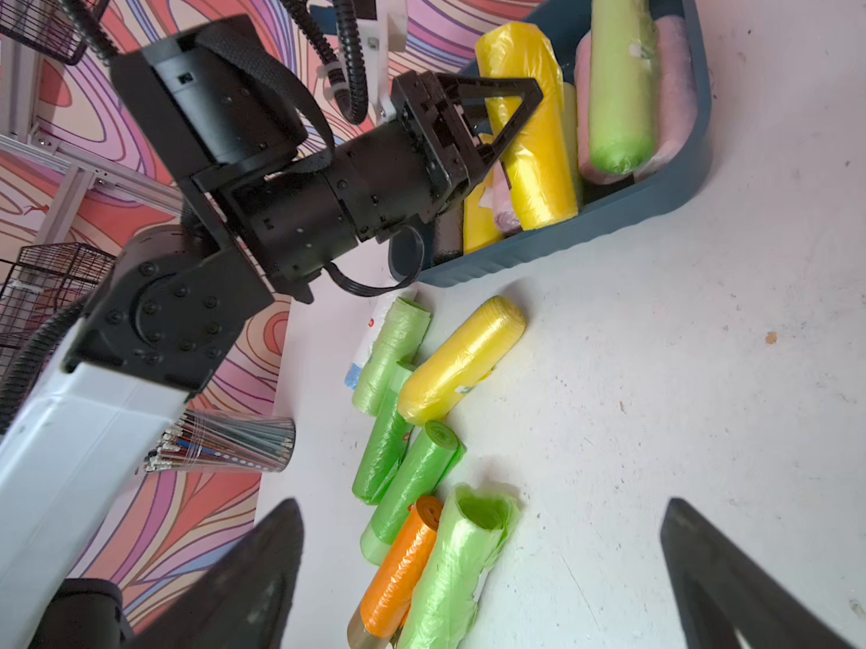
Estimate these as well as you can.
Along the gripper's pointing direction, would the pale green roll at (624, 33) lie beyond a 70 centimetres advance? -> no
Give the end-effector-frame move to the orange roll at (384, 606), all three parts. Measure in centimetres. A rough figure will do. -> 9 centimetres to the left, 32 centimetres down, 15 centimetres forward
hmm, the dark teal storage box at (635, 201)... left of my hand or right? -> right
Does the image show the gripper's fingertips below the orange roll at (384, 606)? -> no
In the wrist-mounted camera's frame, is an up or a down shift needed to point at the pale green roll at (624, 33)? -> up
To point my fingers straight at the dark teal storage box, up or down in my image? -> up
